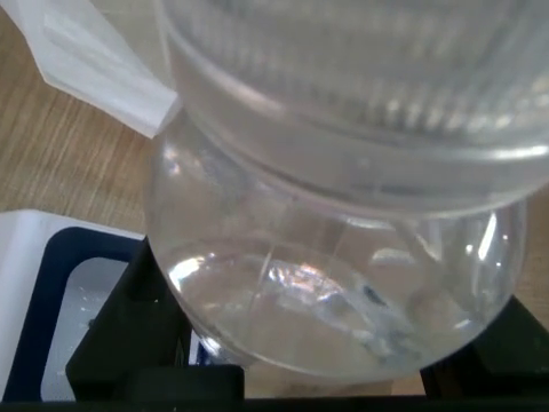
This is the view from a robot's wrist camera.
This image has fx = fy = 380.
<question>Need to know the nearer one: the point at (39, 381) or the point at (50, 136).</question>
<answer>the point at (39, 381)</answer>
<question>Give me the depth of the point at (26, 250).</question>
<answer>14.7 cm</answer>
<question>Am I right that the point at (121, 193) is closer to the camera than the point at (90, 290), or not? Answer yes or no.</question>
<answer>no</answer>
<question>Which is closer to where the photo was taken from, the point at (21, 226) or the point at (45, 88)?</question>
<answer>the point at (21, 226)</answer>
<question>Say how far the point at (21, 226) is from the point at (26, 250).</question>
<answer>1.0 cm</answer>
